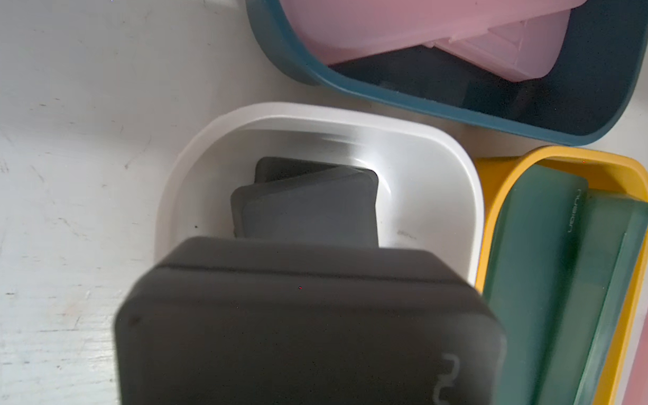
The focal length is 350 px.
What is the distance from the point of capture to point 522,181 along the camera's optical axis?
218mm

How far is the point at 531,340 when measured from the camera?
0.806 feet

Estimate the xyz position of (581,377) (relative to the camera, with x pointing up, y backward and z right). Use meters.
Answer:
(-0.104, -0.238, 0.163)

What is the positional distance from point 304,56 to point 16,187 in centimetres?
14.6

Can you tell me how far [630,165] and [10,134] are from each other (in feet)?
1.169

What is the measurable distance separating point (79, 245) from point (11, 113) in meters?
0.064

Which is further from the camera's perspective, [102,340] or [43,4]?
[102,340]

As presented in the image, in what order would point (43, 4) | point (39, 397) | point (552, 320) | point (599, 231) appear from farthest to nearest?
1. point (552, 320)
2. point (599, 231)
3. point (39, 397)
4. point (43, 4)

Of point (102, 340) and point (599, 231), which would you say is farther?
point (599, 231)

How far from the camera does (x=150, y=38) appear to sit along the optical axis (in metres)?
0.172

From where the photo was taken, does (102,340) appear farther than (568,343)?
No

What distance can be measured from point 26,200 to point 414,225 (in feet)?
0.696

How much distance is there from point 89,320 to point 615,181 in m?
0.342

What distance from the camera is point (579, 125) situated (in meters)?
0.237

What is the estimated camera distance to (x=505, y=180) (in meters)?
0.201

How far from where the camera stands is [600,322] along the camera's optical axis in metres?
0.231

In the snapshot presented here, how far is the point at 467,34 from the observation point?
20.8cm

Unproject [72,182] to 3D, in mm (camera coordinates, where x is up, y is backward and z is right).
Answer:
(9, -167, -124)

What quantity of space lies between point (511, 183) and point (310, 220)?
0.114 metres

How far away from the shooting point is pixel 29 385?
173 millimetres

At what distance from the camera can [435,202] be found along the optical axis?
21.2 centimetres

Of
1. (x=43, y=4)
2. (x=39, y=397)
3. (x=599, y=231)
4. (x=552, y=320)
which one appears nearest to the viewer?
(x=43, y=4)

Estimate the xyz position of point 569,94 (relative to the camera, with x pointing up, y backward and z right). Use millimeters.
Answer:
(69, -256, 167)
